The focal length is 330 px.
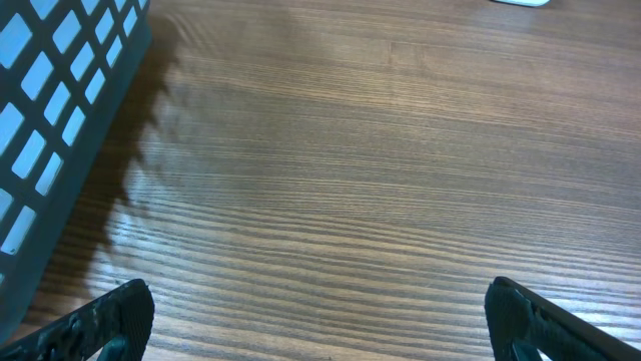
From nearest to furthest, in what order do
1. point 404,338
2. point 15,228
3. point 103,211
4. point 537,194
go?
point 15,228 → point 404,338 → point 103,211 → point 537,194

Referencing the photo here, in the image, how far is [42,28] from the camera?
0.554 feet

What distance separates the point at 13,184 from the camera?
0.550 ft

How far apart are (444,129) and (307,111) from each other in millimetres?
133

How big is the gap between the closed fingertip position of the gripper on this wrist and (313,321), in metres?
0.142

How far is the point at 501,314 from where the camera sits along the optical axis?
85 mm

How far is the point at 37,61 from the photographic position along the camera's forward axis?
16.9 centimetres

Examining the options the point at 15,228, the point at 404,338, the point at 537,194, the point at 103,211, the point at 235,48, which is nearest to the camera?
the point at 15,228

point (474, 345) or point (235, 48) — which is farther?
point (235, 48)

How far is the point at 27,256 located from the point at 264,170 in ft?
0.526

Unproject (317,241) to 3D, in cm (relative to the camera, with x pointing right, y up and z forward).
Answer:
(-0.3, -4.6, 24.9)

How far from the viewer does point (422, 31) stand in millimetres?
382

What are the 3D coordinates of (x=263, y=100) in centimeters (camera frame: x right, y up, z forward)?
(-5.5, 7.6, 30.8)

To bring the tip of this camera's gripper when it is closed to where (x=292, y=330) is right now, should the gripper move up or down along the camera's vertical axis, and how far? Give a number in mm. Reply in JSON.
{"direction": "down", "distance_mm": 67}

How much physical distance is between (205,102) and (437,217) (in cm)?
22.9

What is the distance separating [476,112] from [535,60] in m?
0.129

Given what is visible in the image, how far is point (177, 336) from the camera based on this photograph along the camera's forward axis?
0.689 feet

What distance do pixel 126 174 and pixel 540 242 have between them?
342mm

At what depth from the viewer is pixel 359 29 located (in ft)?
1.220

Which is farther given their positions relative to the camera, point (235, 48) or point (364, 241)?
point (235, 48)

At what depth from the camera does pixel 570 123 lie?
0.336 meters

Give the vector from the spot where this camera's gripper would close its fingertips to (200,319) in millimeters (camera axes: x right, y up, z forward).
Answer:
(-80, -58, 121)

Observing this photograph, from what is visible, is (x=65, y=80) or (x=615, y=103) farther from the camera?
(x=615, y=103)

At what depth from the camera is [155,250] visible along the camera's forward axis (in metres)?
0.234

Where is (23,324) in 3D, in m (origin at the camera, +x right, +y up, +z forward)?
(-0.188, -0.090, 0.203)

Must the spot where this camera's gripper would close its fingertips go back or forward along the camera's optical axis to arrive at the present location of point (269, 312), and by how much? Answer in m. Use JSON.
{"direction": "forward", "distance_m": 0.127}
